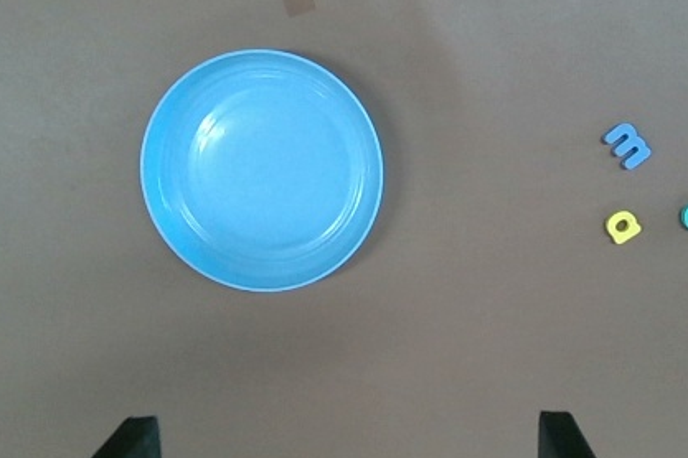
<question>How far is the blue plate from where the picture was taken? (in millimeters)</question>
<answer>Estimated at 536 millimeters.</answer>
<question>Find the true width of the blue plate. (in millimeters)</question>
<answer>Maybe 197 millimeters.</answer>
